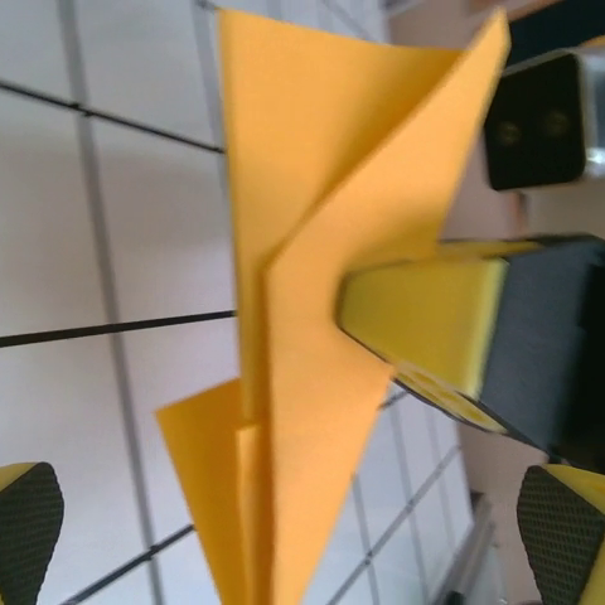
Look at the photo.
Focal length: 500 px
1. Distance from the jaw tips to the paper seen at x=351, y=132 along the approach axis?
That'd be 0.062 m.
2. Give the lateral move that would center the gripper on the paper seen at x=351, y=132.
0.015 m right, approximately.
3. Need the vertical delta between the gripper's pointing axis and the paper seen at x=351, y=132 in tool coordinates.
0.056 m up in the tool frame.
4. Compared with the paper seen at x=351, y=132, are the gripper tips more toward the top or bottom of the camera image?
The gripper tips are nearer the bottom of the camera image than the paper seen at x=351, y=132.
